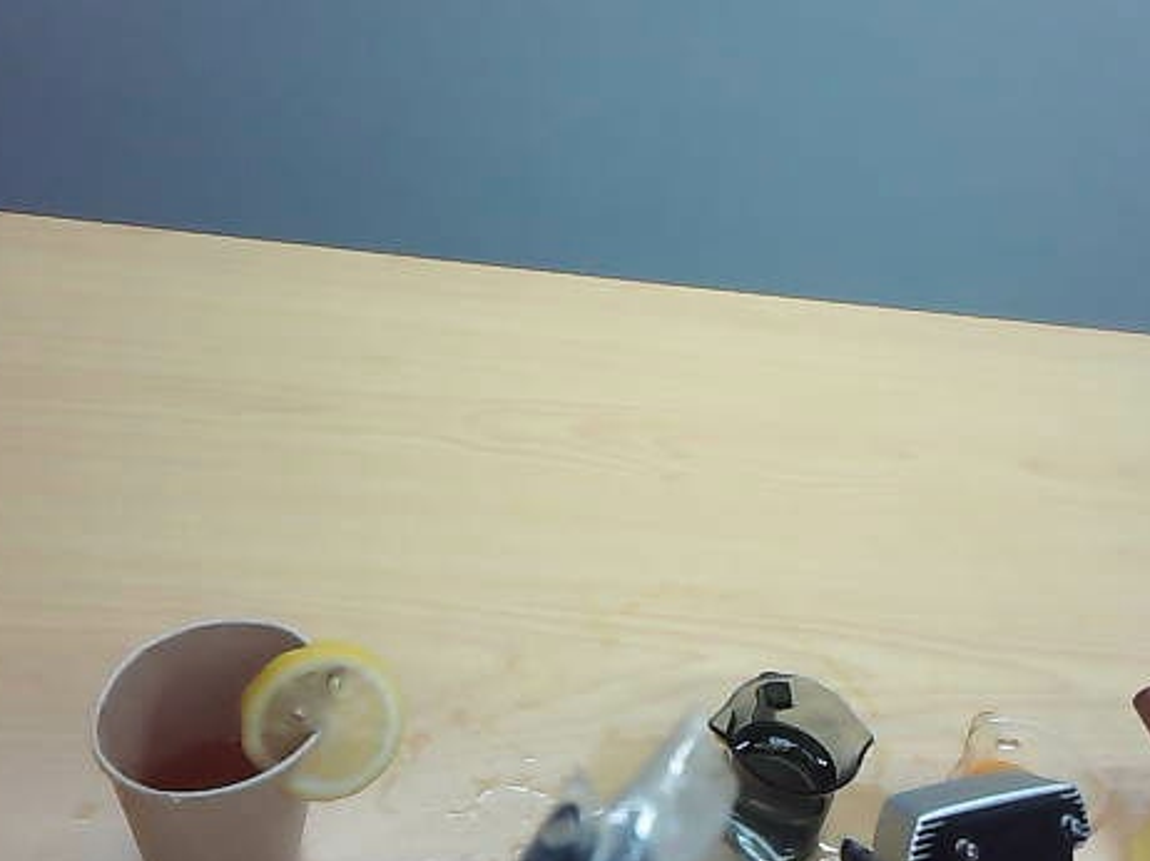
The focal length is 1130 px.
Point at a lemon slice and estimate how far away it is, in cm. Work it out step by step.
Position in the image: (327, 688)
Opposite edges: (322, 643), (322, 800)
Size in the image = 800 − 643 = 157 px
Actual size ≈ 5.1 cm
Distance from the camera = focal length × actual size ÷ size in the image = 1130 × 5.1 ÷ 157 = 36.7 cm
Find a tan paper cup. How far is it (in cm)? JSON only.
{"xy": [217, 842], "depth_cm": 37.6}
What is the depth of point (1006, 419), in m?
0.796
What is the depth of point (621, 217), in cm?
176.3
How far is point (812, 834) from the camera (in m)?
0.467
